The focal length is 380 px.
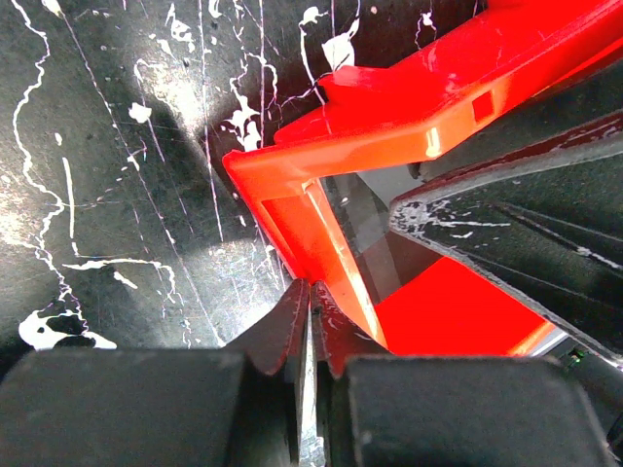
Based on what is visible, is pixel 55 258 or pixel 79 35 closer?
pixel 79 35

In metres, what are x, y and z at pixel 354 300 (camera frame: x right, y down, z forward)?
(0.016, 0.024, 0.142)

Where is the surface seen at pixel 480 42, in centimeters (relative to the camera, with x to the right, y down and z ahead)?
(6.4, -7.4, 14.4)

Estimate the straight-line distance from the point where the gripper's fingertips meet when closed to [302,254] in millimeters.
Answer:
17

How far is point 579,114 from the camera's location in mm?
117

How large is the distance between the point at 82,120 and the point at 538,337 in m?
0.197

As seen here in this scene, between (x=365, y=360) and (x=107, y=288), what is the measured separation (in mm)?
142

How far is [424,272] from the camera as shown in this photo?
0.224m

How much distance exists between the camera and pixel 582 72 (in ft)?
0.373

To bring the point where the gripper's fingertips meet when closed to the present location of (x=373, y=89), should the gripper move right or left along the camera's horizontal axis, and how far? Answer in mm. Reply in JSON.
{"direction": "right", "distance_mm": 22}

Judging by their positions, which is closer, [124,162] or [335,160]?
[335,160]

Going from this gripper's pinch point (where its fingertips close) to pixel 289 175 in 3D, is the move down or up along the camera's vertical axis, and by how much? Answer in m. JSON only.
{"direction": "up", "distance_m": 0.037}

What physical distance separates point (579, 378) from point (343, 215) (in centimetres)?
31.3

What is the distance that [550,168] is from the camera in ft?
0.300

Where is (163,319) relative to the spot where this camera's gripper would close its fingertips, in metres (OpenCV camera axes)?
(-0.063, 0.016, 0.014)

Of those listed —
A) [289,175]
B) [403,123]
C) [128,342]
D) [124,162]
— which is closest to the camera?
[403,123]

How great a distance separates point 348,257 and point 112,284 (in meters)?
0.093

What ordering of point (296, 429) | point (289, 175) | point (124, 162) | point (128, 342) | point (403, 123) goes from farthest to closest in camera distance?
point (128, 342) > point (124, 162) > point (289, 175) > point (403, 123) > point (296, 429)

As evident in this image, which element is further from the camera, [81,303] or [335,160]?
[81,303]

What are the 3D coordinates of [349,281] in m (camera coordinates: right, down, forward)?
(0.013, 0.016, 0.137)

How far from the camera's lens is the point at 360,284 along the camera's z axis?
0.461ft

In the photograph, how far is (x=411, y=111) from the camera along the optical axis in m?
0.110

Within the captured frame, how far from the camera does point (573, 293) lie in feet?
0.351

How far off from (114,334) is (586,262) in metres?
0.168

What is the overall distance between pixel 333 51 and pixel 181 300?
12.1 cm

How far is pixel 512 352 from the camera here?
162mm

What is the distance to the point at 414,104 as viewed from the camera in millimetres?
109
